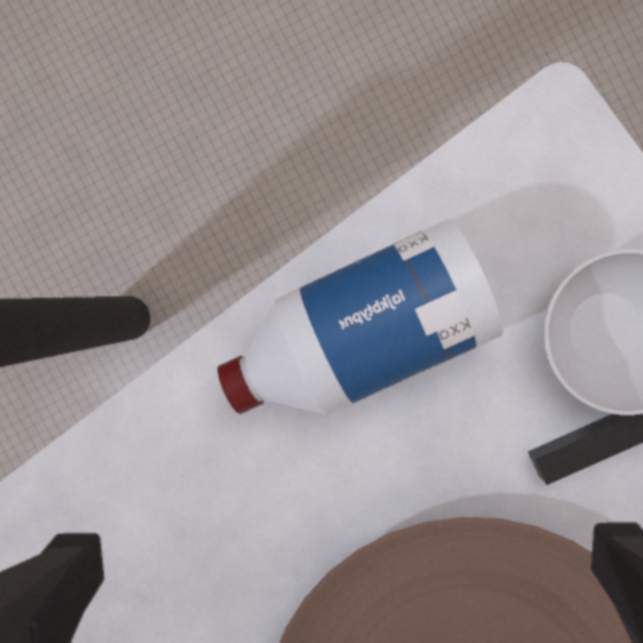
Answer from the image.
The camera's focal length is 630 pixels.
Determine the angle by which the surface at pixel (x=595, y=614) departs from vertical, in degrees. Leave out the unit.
71
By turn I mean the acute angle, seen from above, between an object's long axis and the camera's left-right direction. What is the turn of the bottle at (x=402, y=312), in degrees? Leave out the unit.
25
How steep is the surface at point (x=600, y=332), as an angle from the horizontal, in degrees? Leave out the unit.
0
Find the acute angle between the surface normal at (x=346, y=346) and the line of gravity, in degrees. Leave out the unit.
5
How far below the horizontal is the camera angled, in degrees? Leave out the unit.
85
